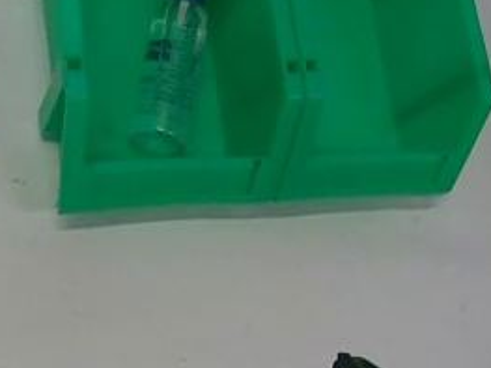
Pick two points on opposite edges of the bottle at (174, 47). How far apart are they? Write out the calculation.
Physical size ≈ 3.0 cm
Opposite edges: (148, 43), (201, 53)
Apparent size = √((201 - 148)² + (53 - 43)²) = 54 px
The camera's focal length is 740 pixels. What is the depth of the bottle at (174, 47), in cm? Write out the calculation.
Depth = focal length × physical size / apparent size = 740 × 3.0 / 54 = 41.1 cm
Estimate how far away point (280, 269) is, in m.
0.428
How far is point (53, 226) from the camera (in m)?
0.393
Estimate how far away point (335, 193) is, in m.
0.417
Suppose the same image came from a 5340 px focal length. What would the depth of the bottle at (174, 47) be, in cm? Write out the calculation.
Depth = focal length × physical size / apparent size = 5340 × 3.0 / 54 = 296.7 cm
